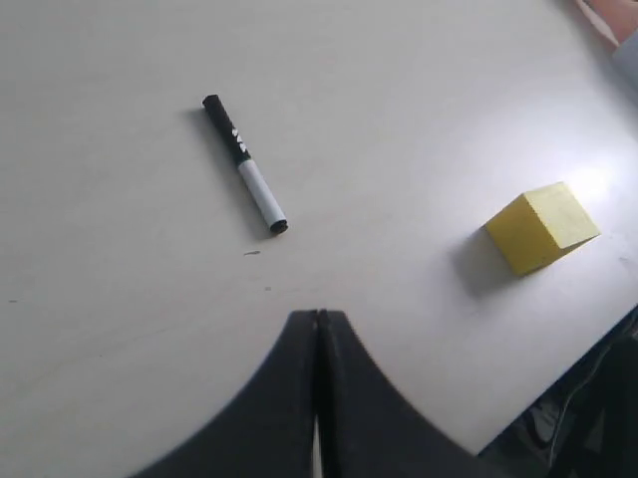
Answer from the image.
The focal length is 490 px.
From the camera, how far is the spot at pixel (419, 270)? A rough figure will do. Use a full sentence. -> The range from the camera to the spot at pixel (419, 270) is 44 cm.
From the camera, how far is the spot at pixel (397, 326)? A rough figure will do. Use a full sentence. -> The range from the camera to the spot at pixel (397, 326) is 40 cm.
From the camera, how far is the spot at pixel (77, 134)? A rough figure will do. Use a full sentence. -> The range from the camera to the spot at pixel (77, 134) is 40 cm.
From the camera, how far is the spot at pixel (59, 171)? A rough figure will do. Use a full sentence. -> The range from the camera to the spot at pixel (59, 171) is 38 cm.
